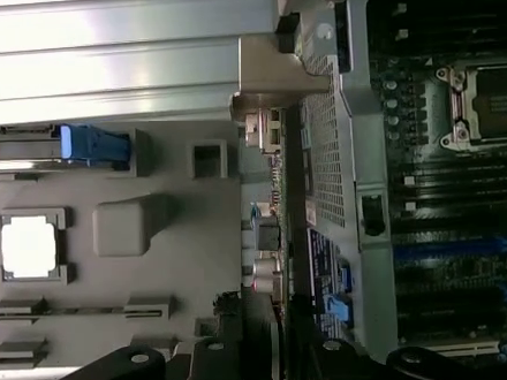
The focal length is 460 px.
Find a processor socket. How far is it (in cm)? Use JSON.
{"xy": [500, 96], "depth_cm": 36.5}
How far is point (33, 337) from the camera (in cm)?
38.1
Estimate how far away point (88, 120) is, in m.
0.386
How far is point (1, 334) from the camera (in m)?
0.380
